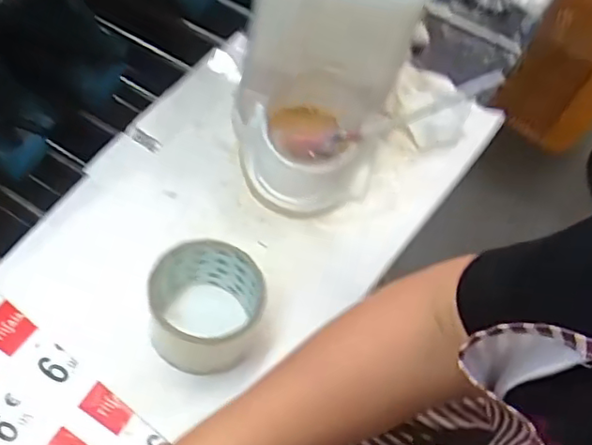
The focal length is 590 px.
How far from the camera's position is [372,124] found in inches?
23.28

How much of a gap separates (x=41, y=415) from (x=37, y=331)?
69 mm

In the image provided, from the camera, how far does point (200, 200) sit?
54.0 cm

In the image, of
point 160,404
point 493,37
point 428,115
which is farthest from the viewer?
point 493,37

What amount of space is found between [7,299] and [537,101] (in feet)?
5.260

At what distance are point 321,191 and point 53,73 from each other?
34.4cm

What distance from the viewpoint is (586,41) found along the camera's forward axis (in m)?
1.626

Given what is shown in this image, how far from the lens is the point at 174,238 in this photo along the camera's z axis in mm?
508

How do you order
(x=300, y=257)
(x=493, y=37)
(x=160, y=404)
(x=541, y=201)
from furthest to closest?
(x=541, y=201) > (x=493, y=37) > (x=300, y=257) > (x=160, y=404)

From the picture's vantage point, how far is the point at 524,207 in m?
1.927

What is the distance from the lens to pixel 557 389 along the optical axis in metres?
0.303

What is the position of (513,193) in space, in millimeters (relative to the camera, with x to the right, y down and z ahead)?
(620, -75, 1907)

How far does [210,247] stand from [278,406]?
15.4cm

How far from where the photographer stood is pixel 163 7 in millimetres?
773

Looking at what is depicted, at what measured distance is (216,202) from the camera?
546 mm

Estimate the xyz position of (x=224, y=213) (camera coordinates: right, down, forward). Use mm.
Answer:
(-66, -8, 538)

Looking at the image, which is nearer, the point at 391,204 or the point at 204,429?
the point at 204,429

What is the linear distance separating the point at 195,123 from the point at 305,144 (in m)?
0.129

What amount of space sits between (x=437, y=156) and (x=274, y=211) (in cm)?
18.1

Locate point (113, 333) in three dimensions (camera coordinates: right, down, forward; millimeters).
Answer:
(-147, 89, 456)

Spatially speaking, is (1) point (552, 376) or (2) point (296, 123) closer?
(1) point (552, 376)

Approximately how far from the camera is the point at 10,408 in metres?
0.404

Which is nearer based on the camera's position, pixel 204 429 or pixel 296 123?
pixel 204 429
